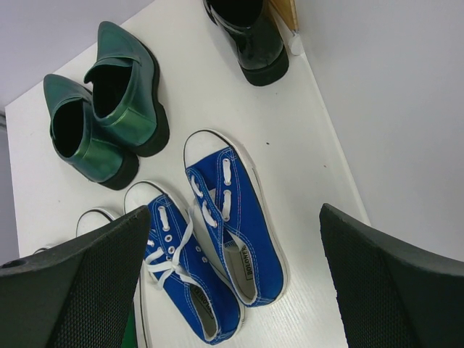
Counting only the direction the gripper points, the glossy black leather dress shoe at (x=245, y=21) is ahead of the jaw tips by 31.5 centimetres.
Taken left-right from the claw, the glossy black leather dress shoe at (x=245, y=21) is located 1.4 centimetres right.
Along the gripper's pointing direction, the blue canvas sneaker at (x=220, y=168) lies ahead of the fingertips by 16.6 centimetres.
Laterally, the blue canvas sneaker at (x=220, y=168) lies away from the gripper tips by 1.9 centimetres left.
